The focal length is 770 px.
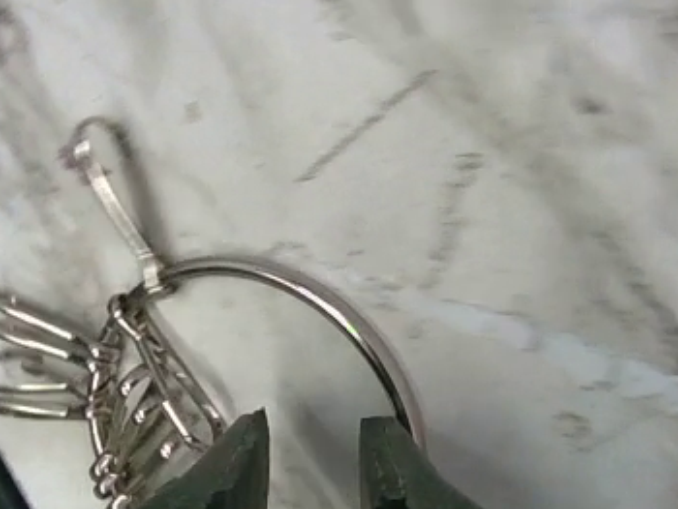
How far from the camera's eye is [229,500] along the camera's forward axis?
0.318ft

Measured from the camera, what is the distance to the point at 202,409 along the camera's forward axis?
6.56 inches

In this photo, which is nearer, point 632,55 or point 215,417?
point 632,55

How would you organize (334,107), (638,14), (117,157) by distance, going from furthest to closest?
(117,157) → (334,107) → (638,14)

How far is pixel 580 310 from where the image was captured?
12.9cm

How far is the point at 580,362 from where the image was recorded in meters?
0.130

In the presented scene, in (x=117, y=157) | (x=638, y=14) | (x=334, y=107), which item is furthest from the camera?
(x=117, y=157)

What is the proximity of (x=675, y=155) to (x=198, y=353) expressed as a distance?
10.2 cm

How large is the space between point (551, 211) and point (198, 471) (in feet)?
0.231

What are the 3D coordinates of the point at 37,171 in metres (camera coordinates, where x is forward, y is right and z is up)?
(0.177, -0.068, 0.019)

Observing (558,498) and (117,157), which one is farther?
(117,157)

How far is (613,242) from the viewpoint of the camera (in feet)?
0.409

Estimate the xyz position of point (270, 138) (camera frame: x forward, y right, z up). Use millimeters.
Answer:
(149, -13, 22)

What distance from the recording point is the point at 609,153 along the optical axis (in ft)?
0.402

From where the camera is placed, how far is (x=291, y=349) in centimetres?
15.6

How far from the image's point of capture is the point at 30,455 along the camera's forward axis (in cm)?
19.7

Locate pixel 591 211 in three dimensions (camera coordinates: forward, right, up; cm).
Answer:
(12.5, 4.1, 0.7)

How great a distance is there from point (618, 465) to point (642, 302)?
0.030 meters

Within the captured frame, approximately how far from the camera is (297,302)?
0.502 ft

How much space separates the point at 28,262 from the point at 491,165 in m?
0.114

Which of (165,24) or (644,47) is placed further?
(165,24)

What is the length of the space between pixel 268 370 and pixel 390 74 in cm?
6.5
